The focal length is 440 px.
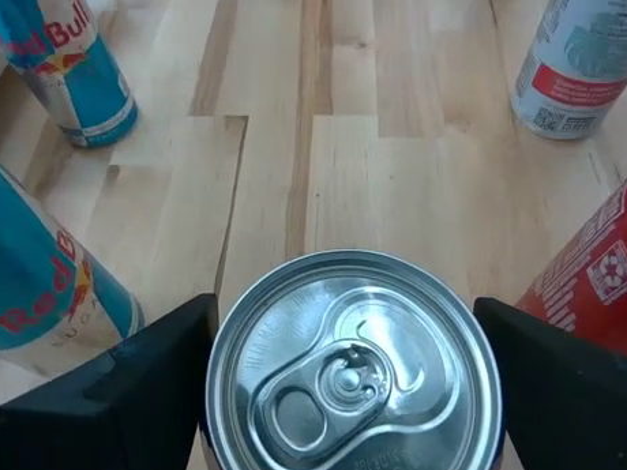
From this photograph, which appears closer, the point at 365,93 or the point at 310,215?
the point at 310,215

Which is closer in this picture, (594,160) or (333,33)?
(594,160)

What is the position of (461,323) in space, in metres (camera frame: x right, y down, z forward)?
(0.029, 0.017, 0.087)

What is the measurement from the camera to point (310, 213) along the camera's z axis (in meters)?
0.258

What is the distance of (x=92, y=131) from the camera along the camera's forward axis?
0.278 m

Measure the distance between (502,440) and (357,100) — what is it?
0.858 ft

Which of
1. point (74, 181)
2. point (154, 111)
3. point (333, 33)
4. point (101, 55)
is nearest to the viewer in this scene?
point (101, 55)

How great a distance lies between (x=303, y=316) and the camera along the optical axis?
0.294 ft

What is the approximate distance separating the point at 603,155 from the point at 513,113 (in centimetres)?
6.0

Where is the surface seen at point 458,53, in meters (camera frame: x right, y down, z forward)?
(0.106, -0.133, 0.326)

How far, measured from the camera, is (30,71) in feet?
0.781

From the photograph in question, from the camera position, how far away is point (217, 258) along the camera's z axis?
246mm

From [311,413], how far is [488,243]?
0.192 metres

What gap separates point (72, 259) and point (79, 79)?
13.7 centimetres

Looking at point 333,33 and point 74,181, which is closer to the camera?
point 74,181

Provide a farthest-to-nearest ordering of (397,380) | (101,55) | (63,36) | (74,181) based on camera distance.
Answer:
(74,181) → (101,55) → (63,36) → (397,380)

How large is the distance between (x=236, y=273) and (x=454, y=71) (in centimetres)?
21.2

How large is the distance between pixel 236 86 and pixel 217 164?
73mm

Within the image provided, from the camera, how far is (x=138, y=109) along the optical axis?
0.309 metres

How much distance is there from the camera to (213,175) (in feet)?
0.905

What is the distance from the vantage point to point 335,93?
12.18 inches

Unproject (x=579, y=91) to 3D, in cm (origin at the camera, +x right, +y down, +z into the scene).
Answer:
(14.6, -7.9, 24.4)

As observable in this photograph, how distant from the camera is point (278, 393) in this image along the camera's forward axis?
82 mm
